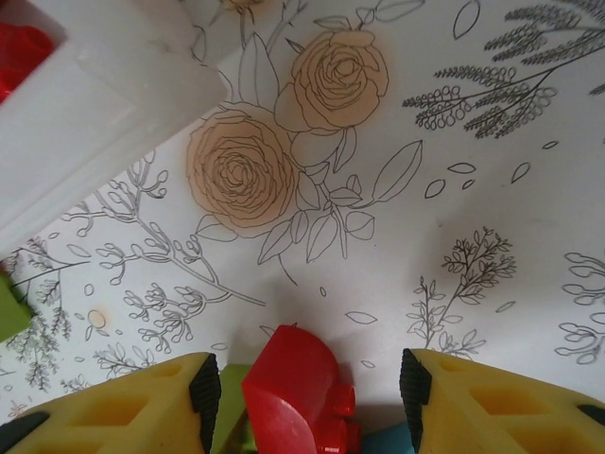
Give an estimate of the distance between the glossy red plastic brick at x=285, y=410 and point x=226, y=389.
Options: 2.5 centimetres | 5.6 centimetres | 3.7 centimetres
3.7 centimetres

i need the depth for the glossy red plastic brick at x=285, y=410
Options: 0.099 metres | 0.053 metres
0.099 metres

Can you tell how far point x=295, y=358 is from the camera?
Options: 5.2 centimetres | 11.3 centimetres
11.3 centimetres

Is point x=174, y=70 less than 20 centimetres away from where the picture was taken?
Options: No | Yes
Yes

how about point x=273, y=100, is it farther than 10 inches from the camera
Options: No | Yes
No

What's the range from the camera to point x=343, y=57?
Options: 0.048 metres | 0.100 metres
0.100 metres

